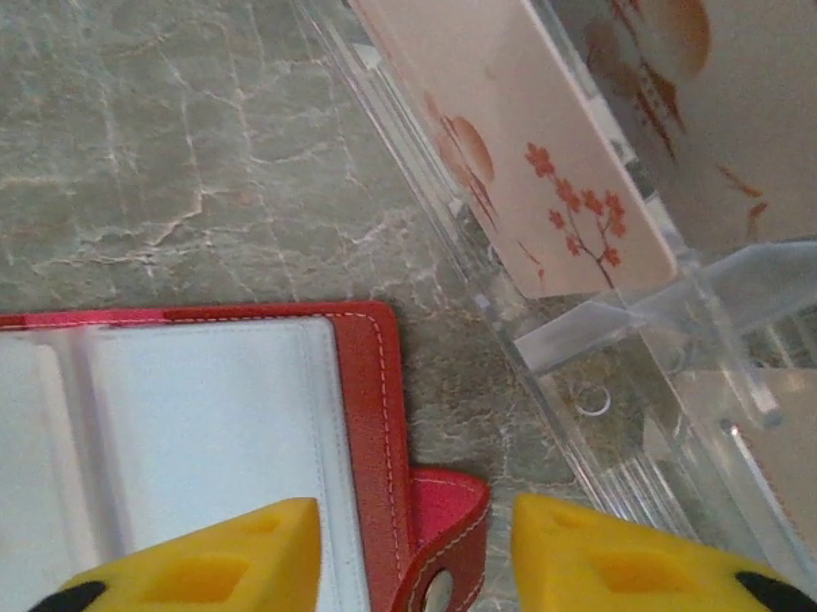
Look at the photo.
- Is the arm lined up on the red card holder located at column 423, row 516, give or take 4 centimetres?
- yes
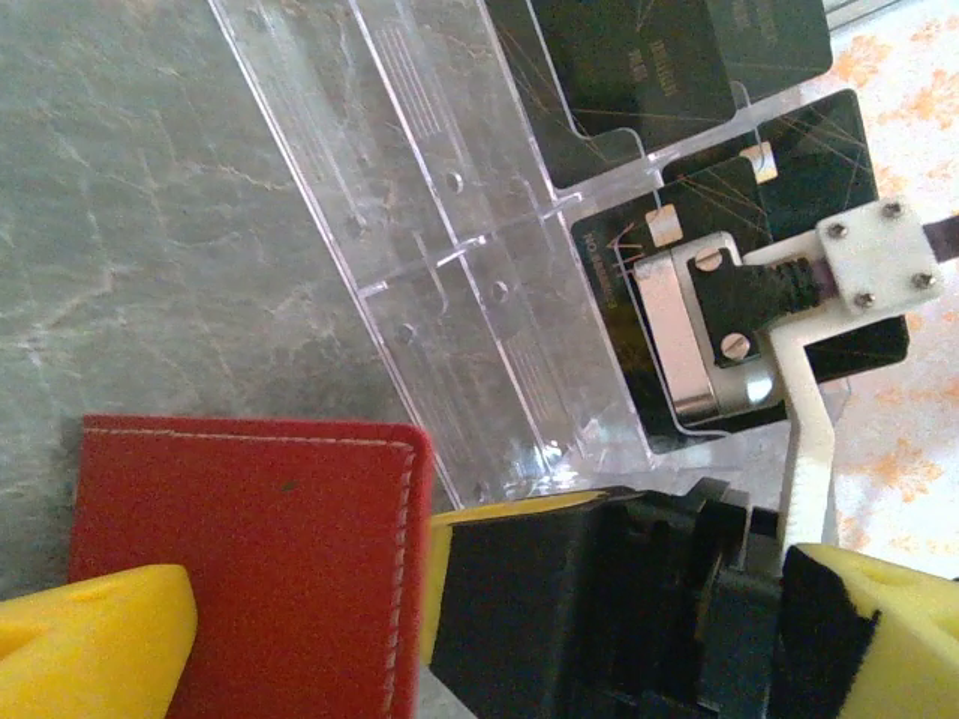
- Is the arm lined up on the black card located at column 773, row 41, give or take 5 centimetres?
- no
